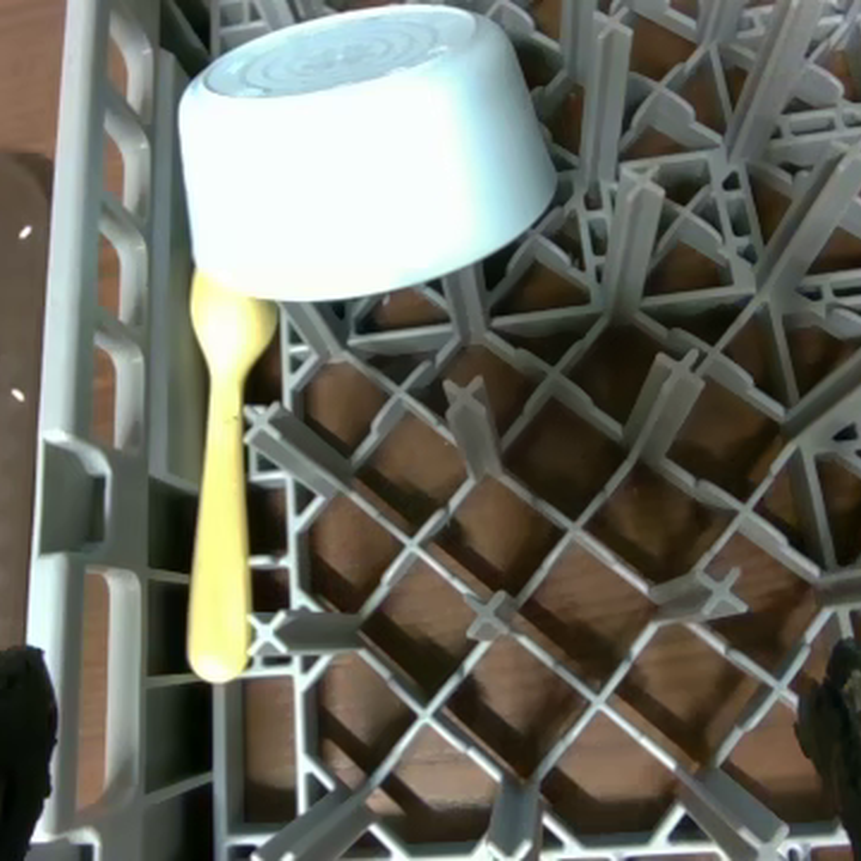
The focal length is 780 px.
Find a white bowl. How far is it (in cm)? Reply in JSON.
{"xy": [371, 175], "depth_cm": 19.6}
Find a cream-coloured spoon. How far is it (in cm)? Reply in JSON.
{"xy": [233, 319], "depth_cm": 27.4}
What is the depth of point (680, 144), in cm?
29.4
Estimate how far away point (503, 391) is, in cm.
29.1
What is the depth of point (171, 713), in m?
0.24
